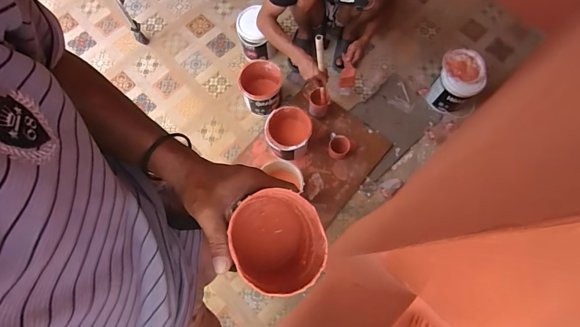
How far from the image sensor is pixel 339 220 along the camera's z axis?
54.14 inches

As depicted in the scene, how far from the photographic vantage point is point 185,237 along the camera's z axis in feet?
1.49

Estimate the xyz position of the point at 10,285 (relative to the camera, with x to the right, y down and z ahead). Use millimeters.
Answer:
(-155, 68, 179)

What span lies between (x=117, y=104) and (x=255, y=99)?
1.01m

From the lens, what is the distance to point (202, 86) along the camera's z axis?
1551mm

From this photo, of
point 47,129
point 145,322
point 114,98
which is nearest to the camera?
point 47,129

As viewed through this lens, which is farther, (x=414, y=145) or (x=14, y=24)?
(x=414, y=145)

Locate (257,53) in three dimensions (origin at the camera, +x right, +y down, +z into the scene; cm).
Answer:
(-15.3, -51.1, 150.5)

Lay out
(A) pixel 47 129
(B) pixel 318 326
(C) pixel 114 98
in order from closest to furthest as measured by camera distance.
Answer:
(A) pixel 47 129
(C) pixel 114 98
(B) pixel 318 326

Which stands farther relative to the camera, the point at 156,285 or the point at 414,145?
the point at 414,145

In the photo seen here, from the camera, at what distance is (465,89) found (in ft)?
4.43

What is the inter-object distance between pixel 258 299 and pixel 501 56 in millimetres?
1617

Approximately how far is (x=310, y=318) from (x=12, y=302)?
1.21 m

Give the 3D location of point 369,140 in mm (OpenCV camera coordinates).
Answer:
(365, -103, 1477)

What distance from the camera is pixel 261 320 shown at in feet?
4.10

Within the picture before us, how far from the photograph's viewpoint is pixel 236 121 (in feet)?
4.93

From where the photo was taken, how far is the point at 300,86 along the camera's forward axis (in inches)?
59.05

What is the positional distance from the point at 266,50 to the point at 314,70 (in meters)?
0.42

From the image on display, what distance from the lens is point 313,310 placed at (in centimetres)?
125.5

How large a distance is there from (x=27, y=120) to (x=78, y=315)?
5.36 inches

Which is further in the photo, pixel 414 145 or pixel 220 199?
pixel 414 145

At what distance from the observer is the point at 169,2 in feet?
5.53
